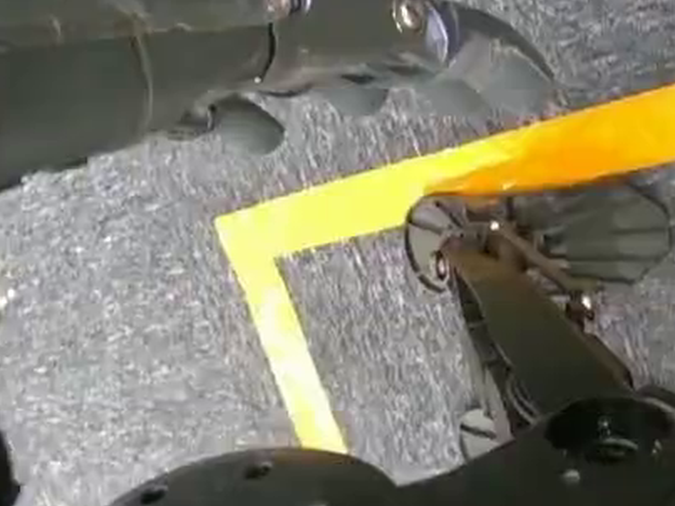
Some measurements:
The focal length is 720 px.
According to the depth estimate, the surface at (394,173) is fifty-three centimetres from the camera.
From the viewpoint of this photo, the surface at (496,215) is fifty-one centimetres away.
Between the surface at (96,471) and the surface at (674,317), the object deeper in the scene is the surface at (96,471).
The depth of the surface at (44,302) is sixty-seven centimetres.
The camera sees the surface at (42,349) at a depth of sixty-nine centimetres.
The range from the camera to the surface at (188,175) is fifty-eight centimetres.
